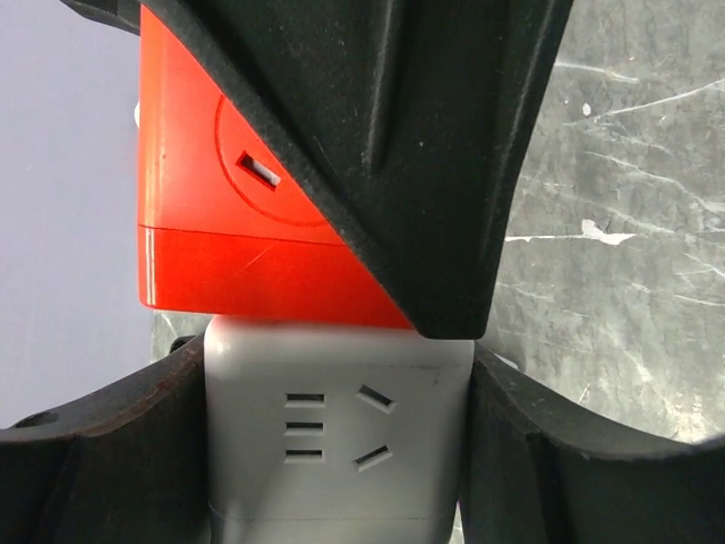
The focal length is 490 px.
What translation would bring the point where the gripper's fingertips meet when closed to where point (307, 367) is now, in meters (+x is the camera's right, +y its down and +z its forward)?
(-0.006, 0.001, -0.050)

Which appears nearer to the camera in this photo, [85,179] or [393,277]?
[393,277]

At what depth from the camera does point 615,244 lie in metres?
0.306

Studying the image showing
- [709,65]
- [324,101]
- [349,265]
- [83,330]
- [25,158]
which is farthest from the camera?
[83,330]

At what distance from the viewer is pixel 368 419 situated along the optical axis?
102 mm

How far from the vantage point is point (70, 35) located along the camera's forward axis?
0.598m

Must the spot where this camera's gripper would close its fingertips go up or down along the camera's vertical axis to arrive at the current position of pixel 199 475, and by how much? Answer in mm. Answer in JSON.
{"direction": "down", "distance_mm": 27}

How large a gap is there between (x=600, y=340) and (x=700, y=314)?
0.056 metres

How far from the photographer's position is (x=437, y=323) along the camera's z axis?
0.280 feet

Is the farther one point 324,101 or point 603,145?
point 603,145

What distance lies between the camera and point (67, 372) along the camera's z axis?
603 mm

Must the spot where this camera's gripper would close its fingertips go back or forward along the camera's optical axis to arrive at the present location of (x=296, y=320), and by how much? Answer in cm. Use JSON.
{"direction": "back", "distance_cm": 5.1}

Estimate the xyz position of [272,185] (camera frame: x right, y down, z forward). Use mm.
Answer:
(-17, -16, 93)

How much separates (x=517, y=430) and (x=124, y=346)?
67.9 centimetres

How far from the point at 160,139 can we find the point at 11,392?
2.022ft

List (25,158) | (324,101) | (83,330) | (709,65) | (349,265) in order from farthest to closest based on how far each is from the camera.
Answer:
(83,330), (25,158), (709,65), (349,265), (324,101)

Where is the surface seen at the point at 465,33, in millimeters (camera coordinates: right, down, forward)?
(15, -35, 72)

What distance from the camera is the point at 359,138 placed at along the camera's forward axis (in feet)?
0.243

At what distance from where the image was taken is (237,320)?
102 mm

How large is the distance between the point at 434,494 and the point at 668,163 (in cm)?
27.3

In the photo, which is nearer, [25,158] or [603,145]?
[603,145]

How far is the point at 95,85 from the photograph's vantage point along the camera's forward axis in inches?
24.50

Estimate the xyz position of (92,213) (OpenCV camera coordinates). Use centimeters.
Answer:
(-34.5, -7.5, 62.4)

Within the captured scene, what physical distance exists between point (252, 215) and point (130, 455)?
4.6 cm

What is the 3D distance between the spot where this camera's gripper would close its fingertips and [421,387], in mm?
51

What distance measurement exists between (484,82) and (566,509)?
0.060 m

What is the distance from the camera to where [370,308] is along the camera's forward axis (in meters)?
0.099
